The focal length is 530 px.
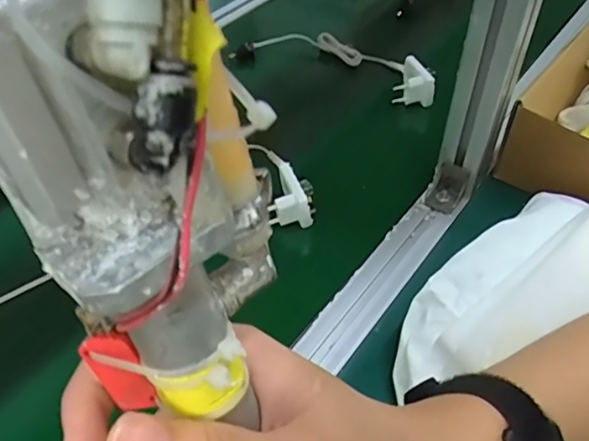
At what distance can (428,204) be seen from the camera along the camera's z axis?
1.696 ft

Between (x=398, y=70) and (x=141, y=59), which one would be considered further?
(x=398, y=70)

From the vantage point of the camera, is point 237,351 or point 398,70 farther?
point 398,70

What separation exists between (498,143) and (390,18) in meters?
0.423

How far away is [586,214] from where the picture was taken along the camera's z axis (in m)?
0.391

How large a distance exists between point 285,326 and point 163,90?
32.81 inches

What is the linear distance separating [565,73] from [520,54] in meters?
0.159

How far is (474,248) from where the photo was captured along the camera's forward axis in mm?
412

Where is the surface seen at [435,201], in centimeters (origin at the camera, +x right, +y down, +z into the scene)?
(13.7, -1.8, 51.1)

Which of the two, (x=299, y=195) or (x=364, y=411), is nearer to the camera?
(x=364, y=411)

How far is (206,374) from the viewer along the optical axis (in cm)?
14.1

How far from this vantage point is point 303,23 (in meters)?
1.038

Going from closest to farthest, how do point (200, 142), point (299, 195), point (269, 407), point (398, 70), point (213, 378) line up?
1. point (200, 142)
2. point (213, 378)
3. point (269, 407)
4. point (299, 195)
5. point (398, 70)

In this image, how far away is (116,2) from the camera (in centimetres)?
7.3

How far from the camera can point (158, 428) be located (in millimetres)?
141

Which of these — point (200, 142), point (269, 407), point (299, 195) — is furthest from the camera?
point (299, 195)

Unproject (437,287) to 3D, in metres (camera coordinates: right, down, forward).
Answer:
(0.107, 0.050, 0.396)

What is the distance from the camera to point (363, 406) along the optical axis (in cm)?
19.3

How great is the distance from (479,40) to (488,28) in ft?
0.045

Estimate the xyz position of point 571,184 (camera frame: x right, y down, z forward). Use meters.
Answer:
(0.252, -0.032, 0.481)

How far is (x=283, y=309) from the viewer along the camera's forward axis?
875 mm

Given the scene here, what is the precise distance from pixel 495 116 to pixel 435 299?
0.184 metres

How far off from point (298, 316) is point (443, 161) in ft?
1.486
